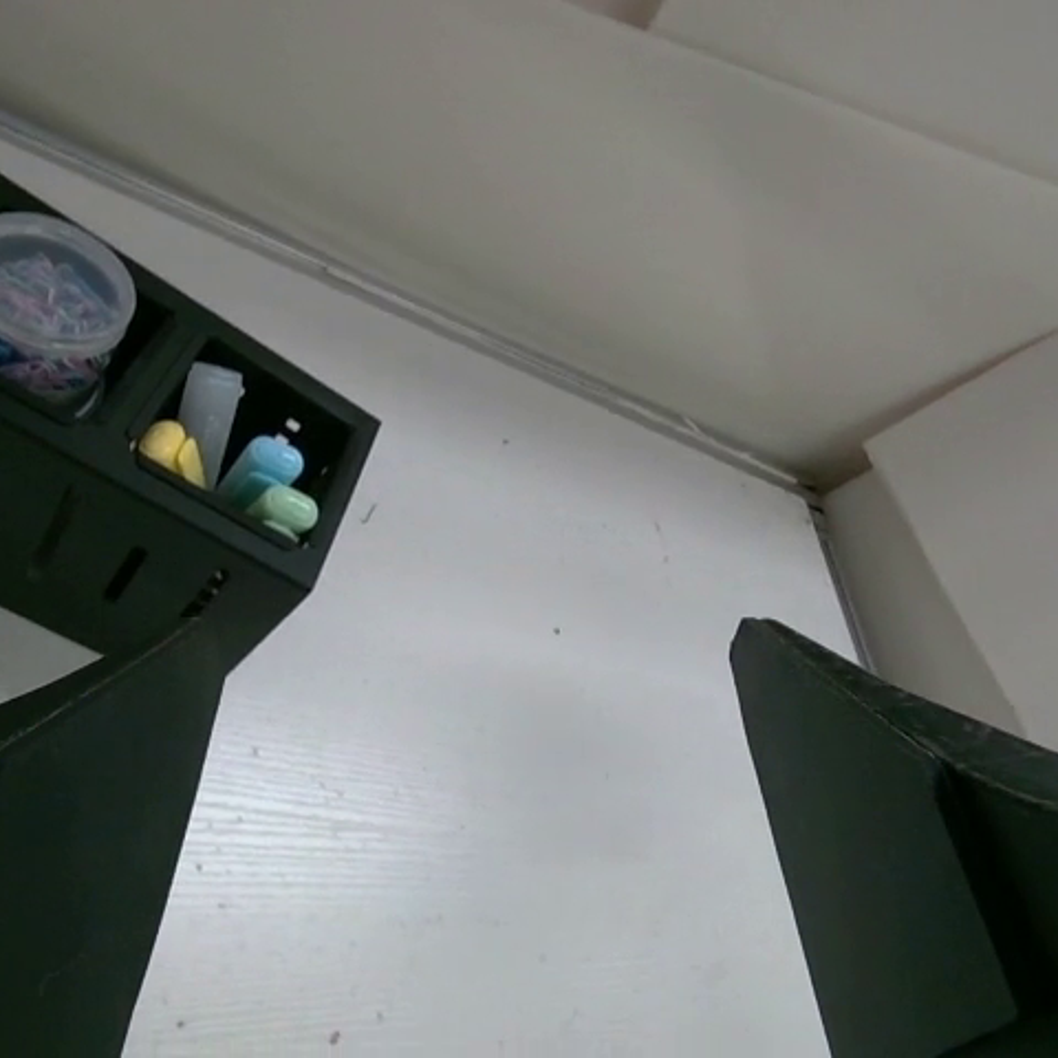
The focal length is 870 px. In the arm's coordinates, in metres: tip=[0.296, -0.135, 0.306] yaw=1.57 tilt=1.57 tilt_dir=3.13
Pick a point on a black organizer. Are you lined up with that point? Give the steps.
Black organizer: at (25, 501)
Spot straight below the gripper: (48, 964)
Error right in the image ≈ -0.073 m
Error up in the image ≈ 0.140 m
Image right, in the arm's axes = (cos(yaw), sin(yaw)) = (cos(1.57), sin(1.57)) = (0.001, 1.000)
Image up, in the arm's axes = (-sin(yaw), cos(yaw)) = (-1.000, 0.001)
Move = error right × image right + error up × image up = -0.073 × (0.001, 1.000) + 0.140 × (-1.000, 0.001) = (-0.140, -0.073) m
Target = tip + move = (0.296, -0.135) + (-0.140, -0.073) = (0.156, -0.208) m
Length of the move = √((-0.140)² + (-0.073)²) = 0.158 m
Lined up (within 0.02 m)? 0.158 ≥ 0.02, so no
